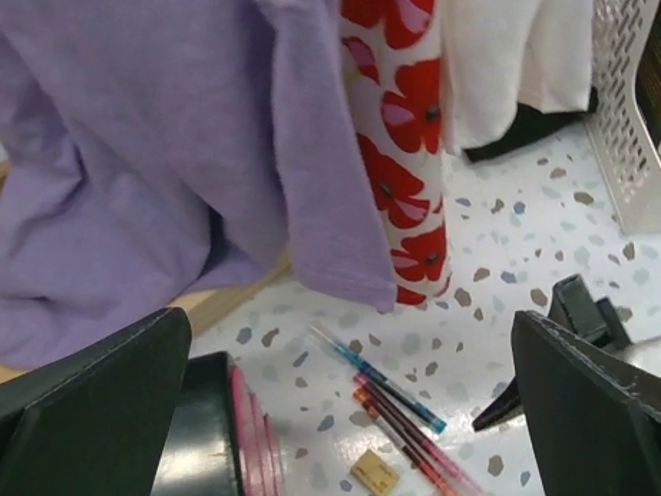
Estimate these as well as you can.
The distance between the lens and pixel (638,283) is 51 cm.
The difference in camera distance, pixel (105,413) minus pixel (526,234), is -43 cm.
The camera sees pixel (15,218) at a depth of 46 cm.
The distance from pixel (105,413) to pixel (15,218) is 42 cm.
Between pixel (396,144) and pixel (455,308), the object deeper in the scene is pixel (455,308).
